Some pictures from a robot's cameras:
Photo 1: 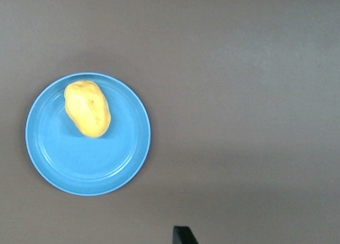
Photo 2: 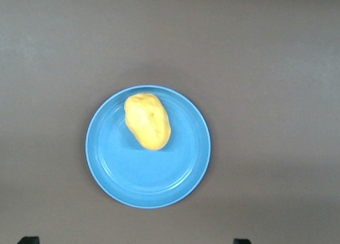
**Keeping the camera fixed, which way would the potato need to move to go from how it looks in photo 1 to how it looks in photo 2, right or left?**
Right

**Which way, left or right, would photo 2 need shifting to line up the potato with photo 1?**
Left

